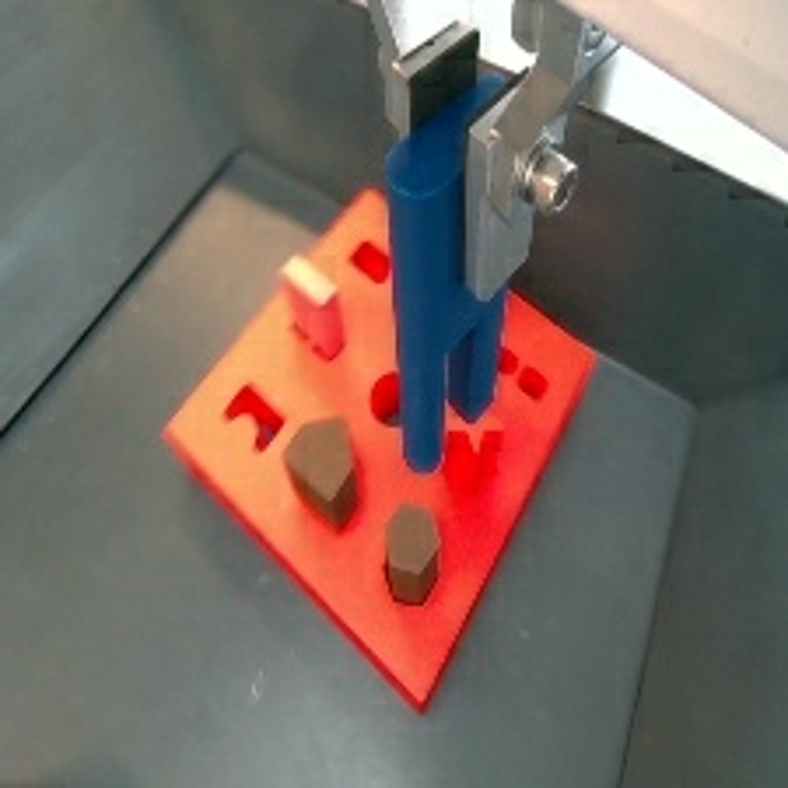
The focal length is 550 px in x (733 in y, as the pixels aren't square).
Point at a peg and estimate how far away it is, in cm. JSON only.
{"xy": [323, 467], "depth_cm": 32.8}
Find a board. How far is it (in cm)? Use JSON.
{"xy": [260, 471], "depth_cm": 37.8}
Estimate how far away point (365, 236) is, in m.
0.470
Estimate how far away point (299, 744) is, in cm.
35.4
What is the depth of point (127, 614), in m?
0.383
